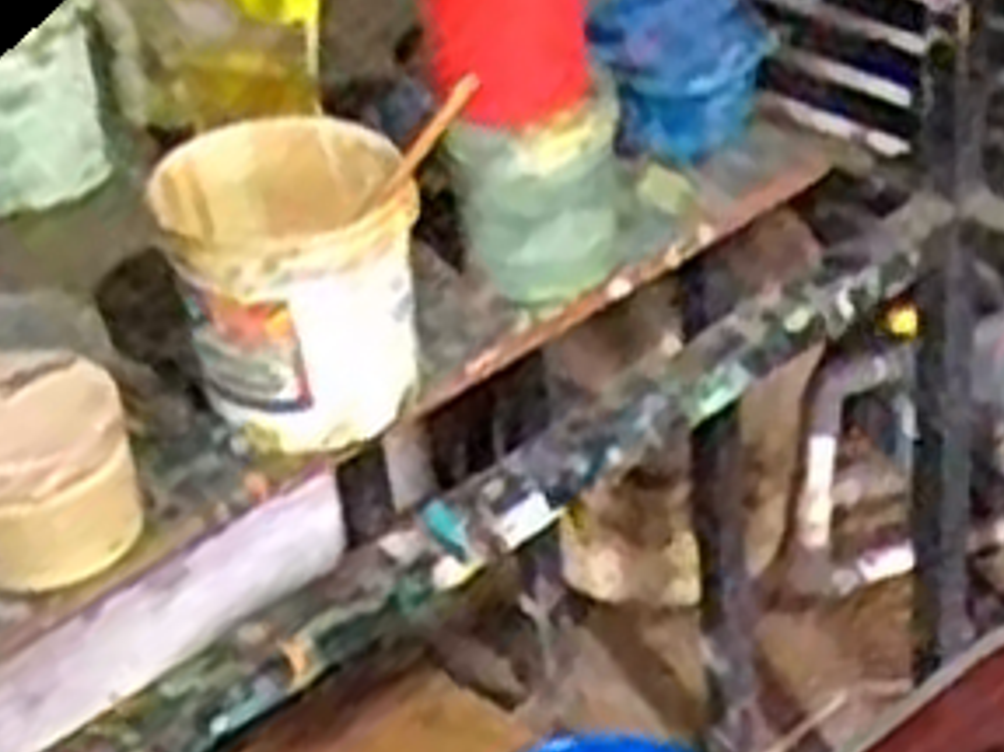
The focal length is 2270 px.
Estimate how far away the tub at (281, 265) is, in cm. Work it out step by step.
Endpoints: (283, 115), (281, 457)
Actual size: about 17.2 cm
Size in the image = sqrt((283 - 281)^2 + (457 - 115)^2) = 342 px
Depth = focal length * actual size / size in the image = 2270 * 17.2 / 342 = 114.2 cm
